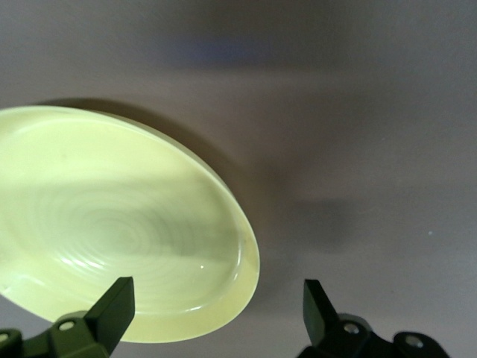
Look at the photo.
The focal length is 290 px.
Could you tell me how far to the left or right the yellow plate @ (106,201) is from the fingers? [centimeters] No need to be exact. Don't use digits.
Seven centimetres left
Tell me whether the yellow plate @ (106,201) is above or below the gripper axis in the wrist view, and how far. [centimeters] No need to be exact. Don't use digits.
Five centimetres up
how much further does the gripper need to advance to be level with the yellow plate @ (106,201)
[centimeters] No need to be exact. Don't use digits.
One centimetre
